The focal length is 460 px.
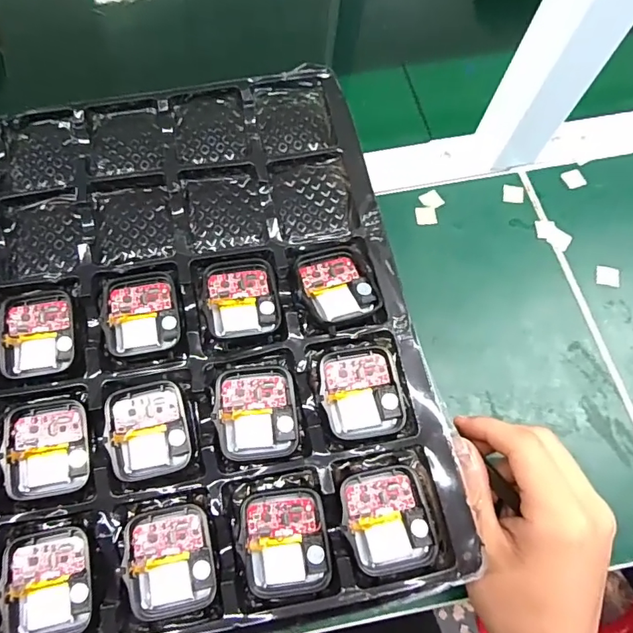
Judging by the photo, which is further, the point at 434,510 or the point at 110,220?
the point at 110,220

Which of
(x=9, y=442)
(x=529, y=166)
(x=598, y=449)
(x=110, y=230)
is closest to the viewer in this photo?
(x=9, y=442)

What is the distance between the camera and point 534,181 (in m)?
0.415

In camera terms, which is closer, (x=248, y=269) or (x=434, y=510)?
(x=434, y=510)

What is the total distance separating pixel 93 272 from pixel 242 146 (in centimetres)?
11.7

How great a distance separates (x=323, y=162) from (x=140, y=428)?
0.597 ft

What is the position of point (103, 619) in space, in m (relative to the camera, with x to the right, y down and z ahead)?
(-0.088, 0.125, 0.174)

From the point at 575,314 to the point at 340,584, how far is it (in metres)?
0.278

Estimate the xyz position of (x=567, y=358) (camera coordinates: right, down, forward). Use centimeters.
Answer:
(17.7, 3.2, 35.2)

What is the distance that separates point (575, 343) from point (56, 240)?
0.353 meters

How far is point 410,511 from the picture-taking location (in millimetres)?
206

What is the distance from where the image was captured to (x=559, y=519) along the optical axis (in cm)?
23.8

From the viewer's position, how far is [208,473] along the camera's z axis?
203mm

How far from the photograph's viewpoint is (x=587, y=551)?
236 millimetres

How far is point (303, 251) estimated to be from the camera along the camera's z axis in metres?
0.249

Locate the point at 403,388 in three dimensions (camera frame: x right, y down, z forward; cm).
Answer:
(4.0, 3.5, 22.3)

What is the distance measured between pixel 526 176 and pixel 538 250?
71mm

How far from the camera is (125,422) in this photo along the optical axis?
204 mm

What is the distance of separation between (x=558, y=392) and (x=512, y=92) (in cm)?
22.3

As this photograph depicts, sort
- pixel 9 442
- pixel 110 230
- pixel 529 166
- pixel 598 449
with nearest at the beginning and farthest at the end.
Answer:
1. pixel 9 442
2. pixel 110 230
3. pixel 598 449
4. pixel 529 166

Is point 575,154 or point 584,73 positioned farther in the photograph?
point 575,154

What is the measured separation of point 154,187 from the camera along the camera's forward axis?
263 millimetres

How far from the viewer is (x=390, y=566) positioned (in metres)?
0.196
